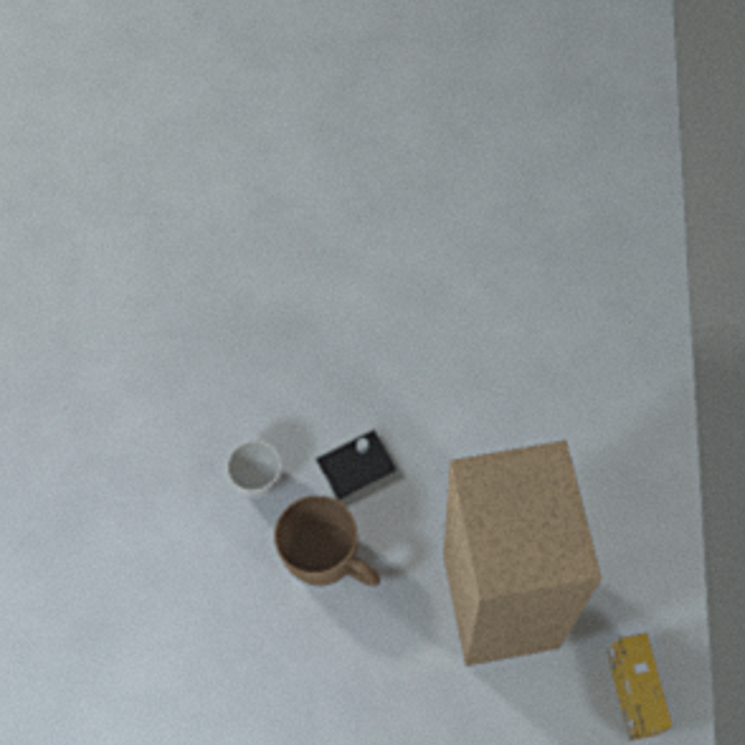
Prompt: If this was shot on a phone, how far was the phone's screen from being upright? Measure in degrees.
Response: 64 degrees.

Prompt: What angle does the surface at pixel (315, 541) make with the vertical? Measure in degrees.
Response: 89 degrees.

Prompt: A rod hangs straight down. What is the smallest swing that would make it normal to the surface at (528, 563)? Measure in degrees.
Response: 0 degrees.

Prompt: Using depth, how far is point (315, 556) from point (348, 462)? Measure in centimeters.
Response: 9.4 cm.

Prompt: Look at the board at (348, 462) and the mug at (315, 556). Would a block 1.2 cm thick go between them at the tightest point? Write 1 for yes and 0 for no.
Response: 1

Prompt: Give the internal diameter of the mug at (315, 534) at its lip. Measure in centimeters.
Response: 6.8 cm.

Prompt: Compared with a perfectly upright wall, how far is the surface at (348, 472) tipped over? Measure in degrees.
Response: 88 degrees.

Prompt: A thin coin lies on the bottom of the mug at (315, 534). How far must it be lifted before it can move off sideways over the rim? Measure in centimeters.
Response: 5.6 cm.

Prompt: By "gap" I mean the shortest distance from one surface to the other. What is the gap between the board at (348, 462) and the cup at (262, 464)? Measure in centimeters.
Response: 3.4 cm.

